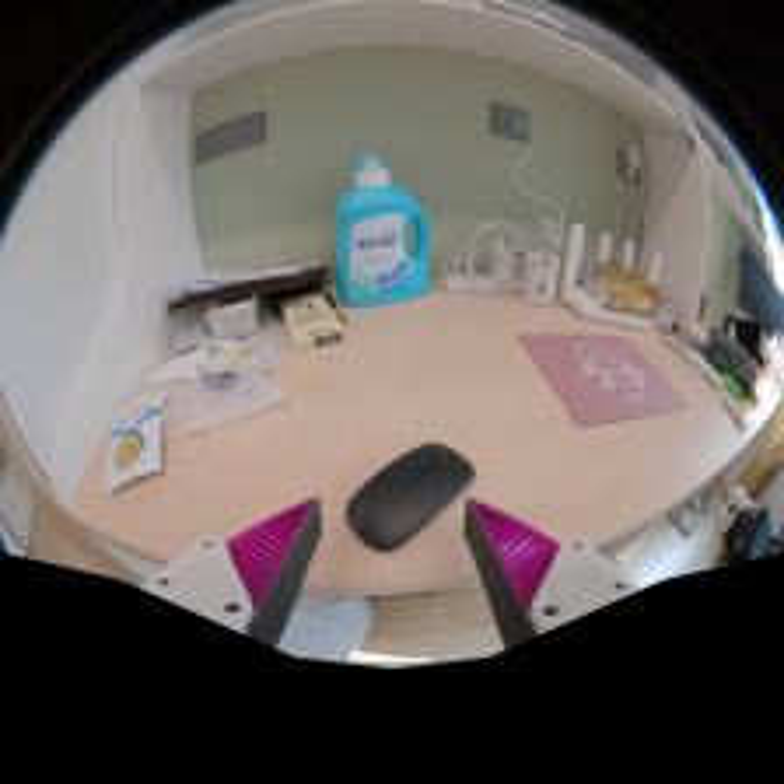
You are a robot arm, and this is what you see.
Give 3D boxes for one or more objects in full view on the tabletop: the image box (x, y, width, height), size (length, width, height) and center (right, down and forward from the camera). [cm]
1. black computer mouse: [346, 444, 130, 106]; [10.1, 5.1, 2.4]; [1.5, 8.1, 22.9] cm

